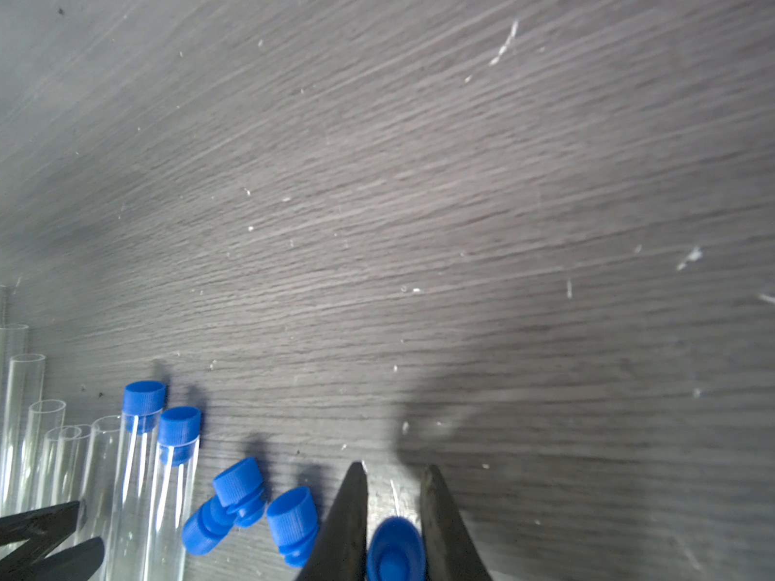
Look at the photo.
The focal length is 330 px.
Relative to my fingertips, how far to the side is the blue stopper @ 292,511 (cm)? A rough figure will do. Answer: 4 cm left.
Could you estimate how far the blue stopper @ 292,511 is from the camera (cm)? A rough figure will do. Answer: 11 cm.
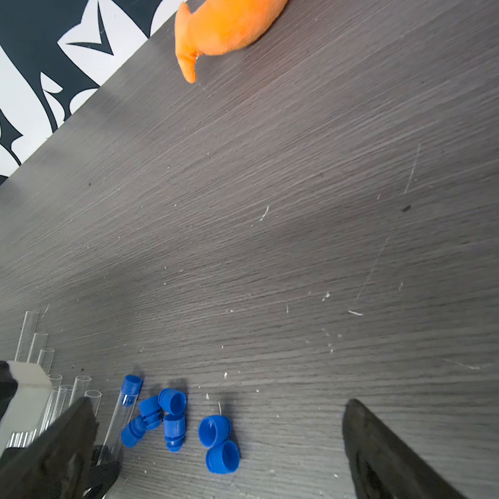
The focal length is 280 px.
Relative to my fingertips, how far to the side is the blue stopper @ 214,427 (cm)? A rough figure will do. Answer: 1 cm left.
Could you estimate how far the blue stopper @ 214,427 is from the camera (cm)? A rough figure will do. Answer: 18 cm.
